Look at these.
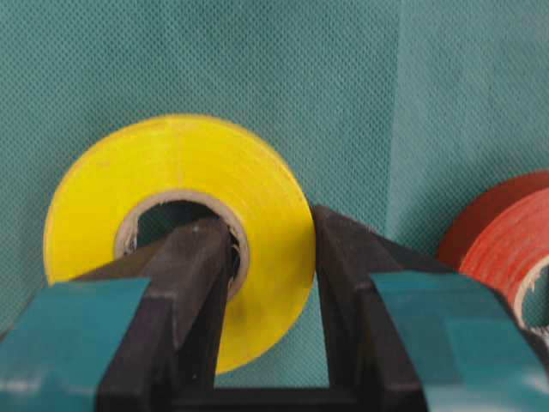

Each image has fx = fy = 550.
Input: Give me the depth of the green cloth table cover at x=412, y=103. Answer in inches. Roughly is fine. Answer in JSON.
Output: {"answer_in": 6}
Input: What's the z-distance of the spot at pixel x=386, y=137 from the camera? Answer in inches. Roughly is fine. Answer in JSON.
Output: {"answer_in": 6}
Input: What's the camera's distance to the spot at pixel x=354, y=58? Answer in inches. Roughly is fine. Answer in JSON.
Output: {"answer_in": 6}
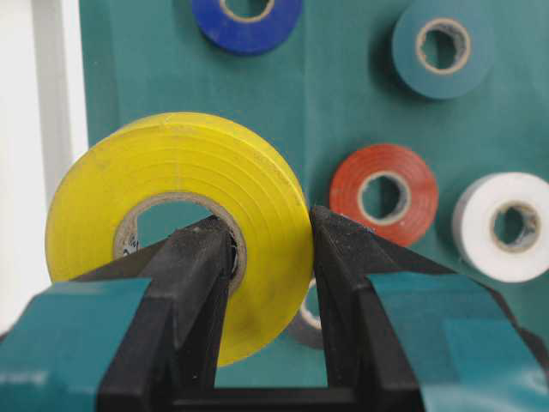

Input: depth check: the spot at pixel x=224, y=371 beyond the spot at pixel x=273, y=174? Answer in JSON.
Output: {"answer": true}
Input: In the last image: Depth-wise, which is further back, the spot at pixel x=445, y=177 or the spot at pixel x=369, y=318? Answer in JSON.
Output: {"answer": "spot at pixel x=445, y=177"}
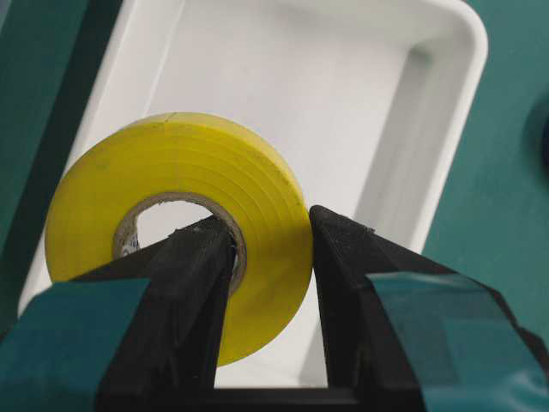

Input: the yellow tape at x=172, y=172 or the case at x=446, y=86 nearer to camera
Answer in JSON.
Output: {"answer": "yellow tape"}
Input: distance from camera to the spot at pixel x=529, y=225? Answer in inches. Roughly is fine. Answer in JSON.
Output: {"answer_in": 15}
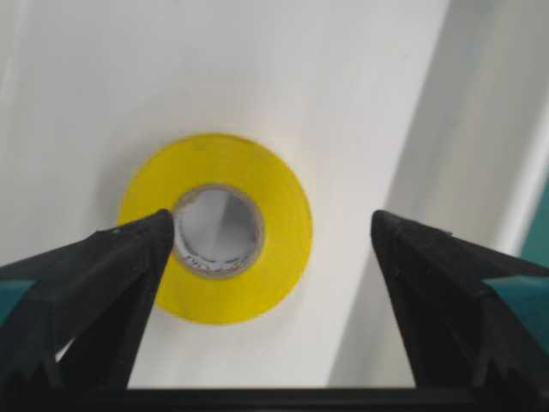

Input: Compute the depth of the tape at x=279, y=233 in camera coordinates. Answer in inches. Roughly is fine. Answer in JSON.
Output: {"answer_in": 8}
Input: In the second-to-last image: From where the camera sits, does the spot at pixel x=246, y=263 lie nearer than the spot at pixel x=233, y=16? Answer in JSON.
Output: {"answer": true}
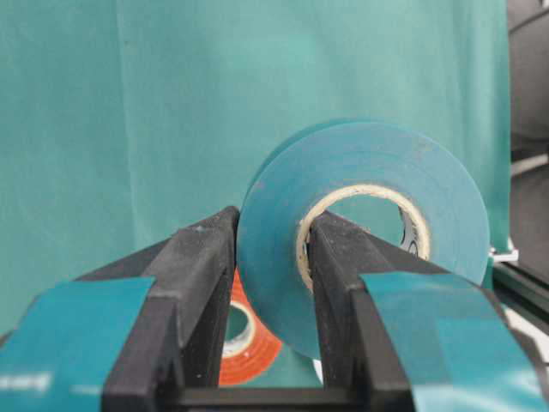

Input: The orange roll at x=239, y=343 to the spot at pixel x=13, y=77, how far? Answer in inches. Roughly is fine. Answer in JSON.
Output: {"answer_in": 8}
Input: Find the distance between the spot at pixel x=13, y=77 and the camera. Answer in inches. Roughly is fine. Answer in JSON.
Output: {"answer_in": 13}
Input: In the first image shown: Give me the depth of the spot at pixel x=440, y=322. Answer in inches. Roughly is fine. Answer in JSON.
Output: {"answer_in": 3}
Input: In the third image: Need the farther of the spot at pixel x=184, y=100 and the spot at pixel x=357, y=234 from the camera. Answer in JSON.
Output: {"answer": "spot at pixel x=184, y=100"}
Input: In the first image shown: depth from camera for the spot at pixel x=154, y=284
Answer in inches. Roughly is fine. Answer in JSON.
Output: {"answer_in": 4}
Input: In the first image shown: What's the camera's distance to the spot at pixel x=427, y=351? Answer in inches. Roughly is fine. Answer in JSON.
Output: {"answer_in": 3}
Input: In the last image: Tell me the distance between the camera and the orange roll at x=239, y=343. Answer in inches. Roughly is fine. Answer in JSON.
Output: {"answer_in": 14}
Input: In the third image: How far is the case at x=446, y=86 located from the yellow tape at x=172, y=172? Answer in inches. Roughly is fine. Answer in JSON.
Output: {"answer_in": 11}
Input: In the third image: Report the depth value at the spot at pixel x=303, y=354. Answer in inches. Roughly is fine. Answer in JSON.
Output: {"answer_in": 15}
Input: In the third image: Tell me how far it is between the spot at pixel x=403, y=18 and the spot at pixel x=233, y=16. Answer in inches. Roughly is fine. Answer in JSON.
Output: {"answer_in": 5}
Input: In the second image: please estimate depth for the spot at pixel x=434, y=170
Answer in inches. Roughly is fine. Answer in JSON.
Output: {"answer_in": 15}
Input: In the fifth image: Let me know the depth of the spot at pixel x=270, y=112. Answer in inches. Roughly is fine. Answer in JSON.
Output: {"answer_in": 13}
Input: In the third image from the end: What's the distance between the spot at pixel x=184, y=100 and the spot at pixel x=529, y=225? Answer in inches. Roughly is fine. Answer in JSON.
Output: {"answer_in": 10}
